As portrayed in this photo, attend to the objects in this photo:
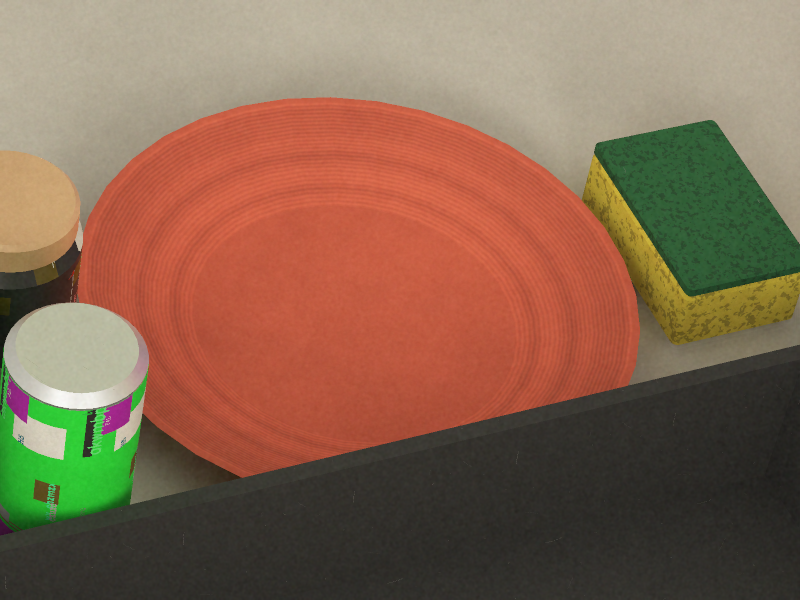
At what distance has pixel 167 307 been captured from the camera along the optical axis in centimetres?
141.8

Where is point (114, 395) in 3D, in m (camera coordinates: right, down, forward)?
(-0.103, 0.034, 1.212)

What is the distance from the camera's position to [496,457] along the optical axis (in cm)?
131.6

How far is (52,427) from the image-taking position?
1.215 meters

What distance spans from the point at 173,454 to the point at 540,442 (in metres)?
0.156

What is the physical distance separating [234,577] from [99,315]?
0.426 ft

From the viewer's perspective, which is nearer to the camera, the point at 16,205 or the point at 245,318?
the point at 16,205

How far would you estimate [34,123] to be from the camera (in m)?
1.496

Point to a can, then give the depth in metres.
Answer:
(69, 414), 1.209 metres

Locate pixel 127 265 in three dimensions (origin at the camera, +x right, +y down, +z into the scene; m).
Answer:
(-0.115, -0.015, 1.422)

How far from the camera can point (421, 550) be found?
4.400 feet

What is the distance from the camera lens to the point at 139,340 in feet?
4.038

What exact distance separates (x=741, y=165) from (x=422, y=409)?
196 millimetres

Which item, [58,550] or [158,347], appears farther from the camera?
[158,347]

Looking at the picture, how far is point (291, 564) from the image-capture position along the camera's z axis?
4.299 ft

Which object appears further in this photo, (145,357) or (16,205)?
(16,205)

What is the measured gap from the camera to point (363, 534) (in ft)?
4.318

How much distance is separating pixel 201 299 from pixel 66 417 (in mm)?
226
